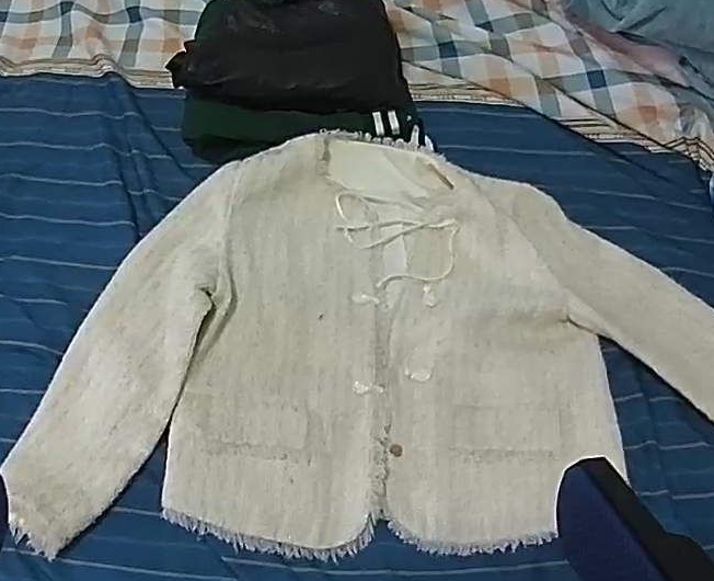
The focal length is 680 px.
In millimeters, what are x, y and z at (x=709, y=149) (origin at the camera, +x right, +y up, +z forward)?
(563, 213, 950)

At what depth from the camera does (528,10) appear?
1000 mm

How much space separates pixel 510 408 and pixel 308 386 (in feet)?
0.735

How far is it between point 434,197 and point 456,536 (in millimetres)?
415

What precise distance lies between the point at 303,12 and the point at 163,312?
44.9 cm

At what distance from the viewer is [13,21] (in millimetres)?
960

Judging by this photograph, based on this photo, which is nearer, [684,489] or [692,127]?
[684,489]

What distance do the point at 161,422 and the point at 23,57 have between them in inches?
25.55

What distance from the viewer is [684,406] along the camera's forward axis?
0.749m

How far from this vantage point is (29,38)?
94.6cm

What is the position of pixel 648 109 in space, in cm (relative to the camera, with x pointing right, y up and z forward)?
(45.8, 27.2, 95.2)

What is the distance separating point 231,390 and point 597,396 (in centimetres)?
41.1

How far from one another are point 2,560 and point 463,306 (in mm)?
581

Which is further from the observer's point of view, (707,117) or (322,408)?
(707,117)

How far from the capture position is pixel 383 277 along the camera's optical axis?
2.615 feet

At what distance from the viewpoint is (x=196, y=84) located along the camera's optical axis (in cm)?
81.3

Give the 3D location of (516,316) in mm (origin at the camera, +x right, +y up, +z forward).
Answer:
(188, -31, 781)

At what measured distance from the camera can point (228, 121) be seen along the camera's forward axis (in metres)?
0.840

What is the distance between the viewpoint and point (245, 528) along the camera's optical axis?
631 millimetres

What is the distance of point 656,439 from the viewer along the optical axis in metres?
0.726
